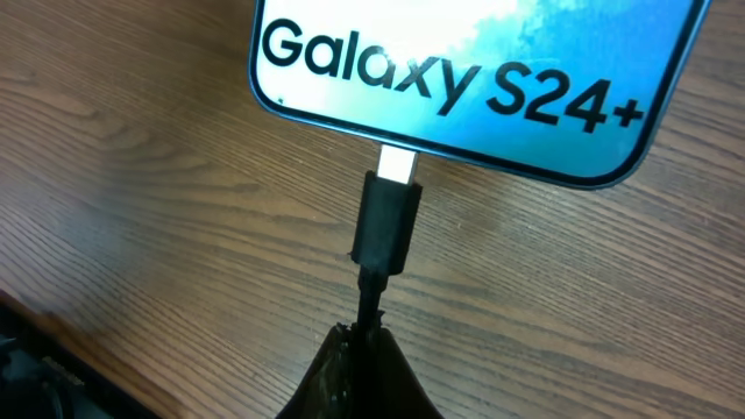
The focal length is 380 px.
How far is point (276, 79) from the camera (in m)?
0.07
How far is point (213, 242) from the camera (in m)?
0.29
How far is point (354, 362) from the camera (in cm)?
7.4
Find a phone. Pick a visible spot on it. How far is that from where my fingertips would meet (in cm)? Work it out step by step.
Where the fingertips would meet: at (368, 346), depth ≈ 9.5 cm
Phone: at (518, 86), depth ≈ 6.4 cm
Forward = object depth − fingertip depth = 6.4 − 9.5 = -3.1 cm
Right of the fingertips ≈ 2.6 cm
Down from the fingertips ≈ -5.6 cm
Distance = √(forward² + right² + down²) = √((-3.1)² + 2.6² + (-5.6)²) = 6.9 cm
